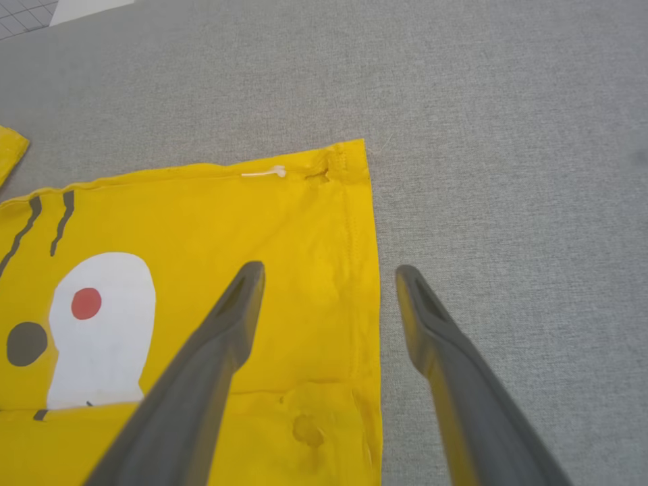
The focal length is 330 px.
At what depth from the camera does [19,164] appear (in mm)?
263

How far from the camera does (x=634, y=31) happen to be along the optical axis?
0.231m

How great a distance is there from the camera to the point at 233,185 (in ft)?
0.732

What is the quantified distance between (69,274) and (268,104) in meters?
0.186

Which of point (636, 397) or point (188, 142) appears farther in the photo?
point (188, 142)

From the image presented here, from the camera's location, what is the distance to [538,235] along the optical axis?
19.4 centimetres

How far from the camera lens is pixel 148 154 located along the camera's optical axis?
24.6 centimetres

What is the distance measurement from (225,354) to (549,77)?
0.271 metres

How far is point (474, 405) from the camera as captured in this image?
6.6 cm

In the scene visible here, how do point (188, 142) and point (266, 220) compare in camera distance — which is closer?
point (266, 220)

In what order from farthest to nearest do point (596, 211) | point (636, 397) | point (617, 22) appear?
point (617, 22)
point (596, 211)
point (636, 397)

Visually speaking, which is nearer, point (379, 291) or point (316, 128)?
point (379, 291)

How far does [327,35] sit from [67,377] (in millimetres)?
311

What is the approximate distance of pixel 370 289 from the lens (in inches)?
7.60

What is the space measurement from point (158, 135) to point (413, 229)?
203mm

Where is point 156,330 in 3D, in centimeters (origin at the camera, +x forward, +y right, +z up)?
(20.4, -10.5, -5.5)

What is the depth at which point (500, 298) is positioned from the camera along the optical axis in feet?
0.616

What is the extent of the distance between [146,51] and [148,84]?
0.143 ft

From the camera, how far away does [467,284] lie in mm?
192

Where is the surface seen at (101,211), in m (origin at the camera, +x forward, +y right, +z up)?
(0.231, -0.159, 0.023)

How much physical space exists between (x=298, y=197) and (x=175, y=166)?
100 mm

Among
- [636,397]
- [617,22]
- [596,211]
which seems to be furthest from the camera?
[617,22]

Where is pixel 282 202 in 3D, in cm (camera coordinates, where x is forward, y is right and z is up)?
(21.4, -2.7, 2.6)
